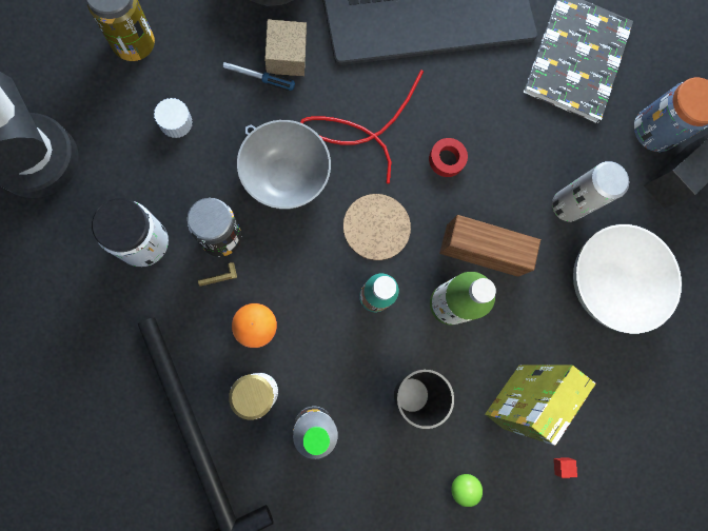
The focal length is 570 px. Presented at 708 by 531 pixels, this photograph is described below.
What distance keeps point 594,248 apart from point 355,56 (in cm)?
47.8

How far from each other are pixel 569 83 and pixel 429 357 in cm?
50.2

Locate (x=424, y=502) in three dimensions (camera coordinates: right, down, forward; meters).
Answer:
(0.099, 0.335, 0.800)

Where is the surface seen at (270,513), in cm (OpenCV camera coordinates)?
(-11.4, 33.9, 77.3)

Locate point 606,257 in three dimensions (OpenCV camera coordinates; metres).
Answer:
(0.395, -0.012, 0.882)

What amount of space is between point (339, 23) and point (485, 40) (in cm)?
23.8

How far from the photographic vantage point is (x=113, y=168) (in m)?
0.842

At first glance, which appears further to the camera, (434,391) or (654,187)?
(654,187)

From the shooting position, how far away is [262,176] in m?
0.855

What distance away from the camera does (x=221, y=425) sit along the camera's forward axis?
793 millimetres

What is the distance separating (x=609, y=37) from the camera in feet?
3.090

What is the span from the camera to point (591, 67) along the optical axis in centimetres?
92.9

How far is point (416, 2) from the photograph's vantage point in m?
0.922

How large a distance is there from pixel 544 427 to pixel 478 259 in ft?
0.874

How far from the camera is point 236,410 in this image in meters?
0.670

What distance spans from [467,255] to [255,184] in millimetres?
330

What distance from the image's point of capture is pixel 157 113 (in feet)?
2.725

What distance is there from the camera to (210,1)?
0.902 metres

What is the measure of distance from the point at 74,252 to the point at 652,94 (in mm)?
951
